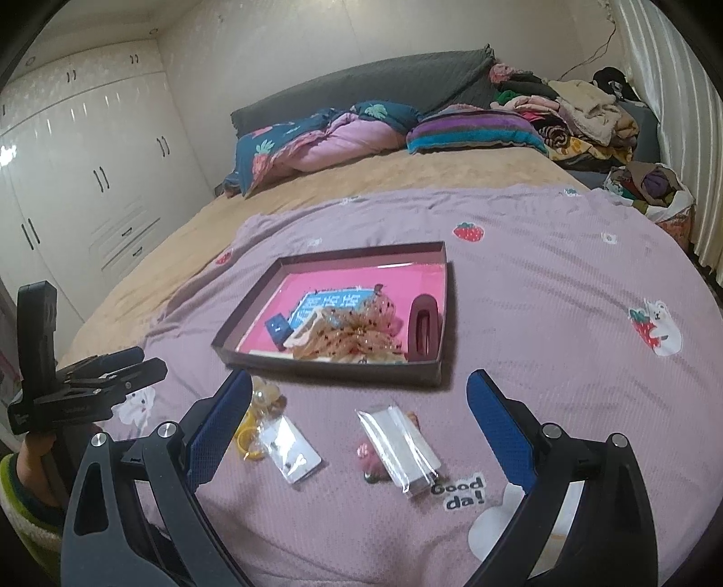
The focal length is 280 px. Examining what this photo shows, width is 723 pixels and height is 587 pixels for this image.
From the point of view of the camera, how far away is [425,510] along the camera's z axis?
0.553 feet

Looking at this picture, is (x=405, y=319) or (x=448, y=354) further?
(x=405, y=319)

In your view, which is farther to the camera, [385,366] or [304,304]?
[304,304]

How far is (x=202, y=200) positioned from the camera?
2.473m

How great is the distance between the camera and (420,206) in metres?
0.596

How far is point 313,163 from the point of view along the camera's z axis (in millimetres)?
1244

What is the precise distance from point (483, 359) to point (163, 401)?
1.466ft

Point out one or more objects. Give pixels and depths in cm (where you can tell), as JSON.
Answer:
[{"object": "clear packet", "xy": [398, 449]}, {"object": "small pink trinket", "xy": [367, 456], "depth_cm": 19.9}]

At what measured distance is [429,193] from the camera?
25.36 inches

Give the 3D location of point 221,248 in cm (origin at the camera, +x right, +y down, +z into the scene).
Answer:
(-43.5, -15.2, 79.1)

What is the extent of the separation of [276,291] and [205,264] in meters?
0.390

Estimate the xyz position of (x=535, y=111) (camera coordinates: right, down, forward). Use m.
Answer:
(0.965, -1.014, 1.030)

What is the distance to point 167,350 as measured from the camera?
1.401 feet

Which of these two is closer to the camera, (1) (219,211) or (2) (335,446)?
(2) (335,446)

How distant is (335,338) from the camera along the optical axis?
12.40 inches

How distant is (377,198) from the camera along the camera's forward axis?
2.233 feet

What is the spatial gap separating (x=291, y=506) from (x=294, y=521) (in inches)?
0.60

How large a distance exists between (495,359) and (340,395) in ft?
0.551
